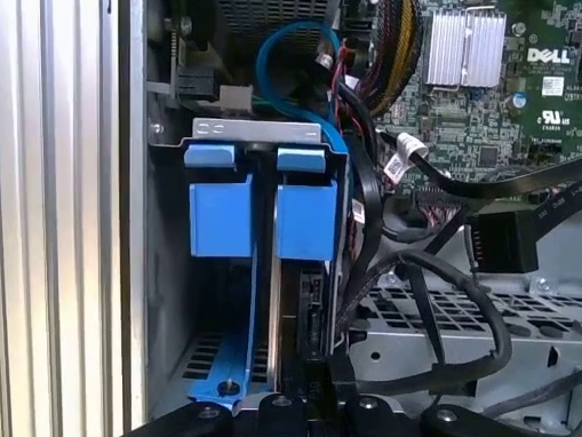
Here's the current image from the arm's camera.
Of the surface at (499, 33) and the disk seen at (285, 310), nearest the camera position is the disk seen at (285, 310).
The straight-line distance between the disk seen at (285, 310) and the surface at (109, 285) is 19.7 cm.
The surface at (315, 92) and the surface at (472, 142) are 12.5 cm apart.
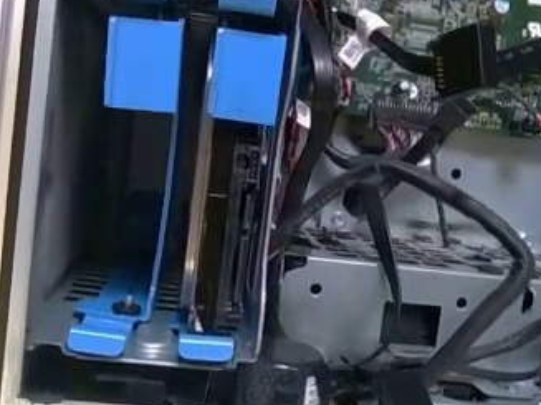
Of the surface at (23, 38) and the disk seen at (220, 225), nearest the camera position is the surface at (23, 38).
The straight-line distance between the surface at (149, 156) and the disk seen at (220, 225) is 14.4 cm.
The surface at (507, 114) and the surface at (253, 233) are 20.0 cm apart.
